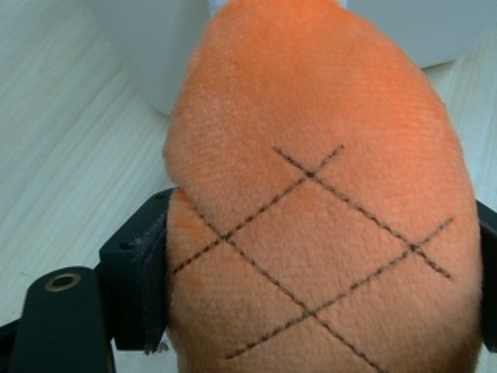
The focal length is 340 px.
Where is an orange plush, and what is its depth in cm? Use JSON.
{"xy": [314, 218], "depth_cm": 6.3}
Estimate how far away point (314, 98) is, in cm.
6.5
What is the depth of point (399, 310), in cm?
6.1
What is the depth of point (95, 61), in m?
0.253
